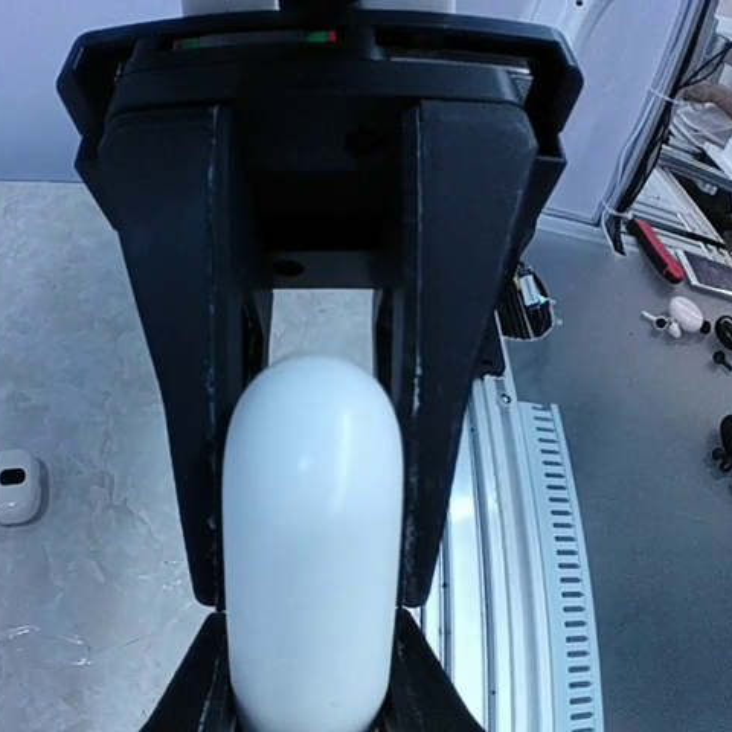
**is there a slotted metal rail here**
Yes

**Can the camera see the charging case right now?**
Yes

